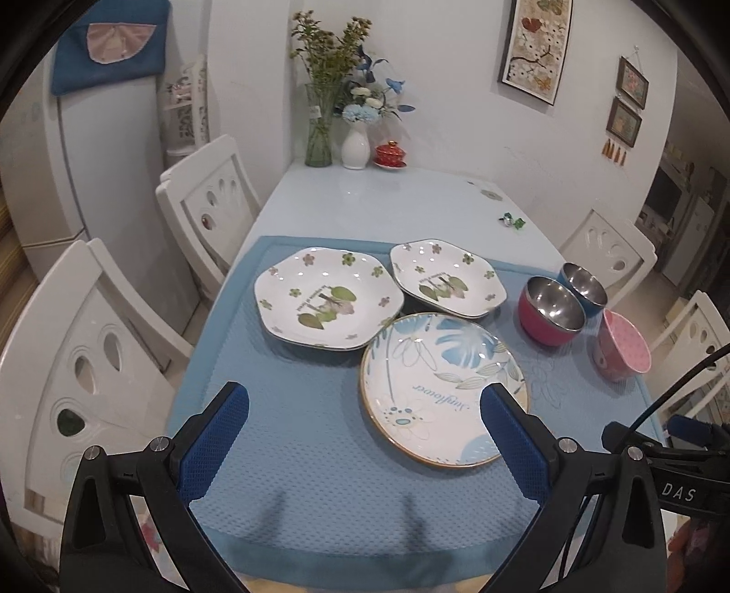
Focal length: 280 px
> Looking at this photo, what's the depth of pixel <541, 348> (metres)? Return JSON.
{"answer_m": 0.365}
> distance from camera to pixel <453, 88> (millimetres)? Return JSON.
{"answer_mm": 723}
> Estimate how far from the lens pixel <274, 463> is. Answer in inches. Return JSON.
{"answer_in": 9.0}
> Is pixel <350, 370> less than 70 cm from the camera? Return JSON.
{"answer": true}
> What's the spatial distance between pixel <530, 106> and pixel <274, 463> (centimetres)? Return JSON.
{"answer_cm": 127.3}
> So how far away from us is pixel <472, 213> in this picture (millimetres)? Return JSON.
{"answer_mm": 699}
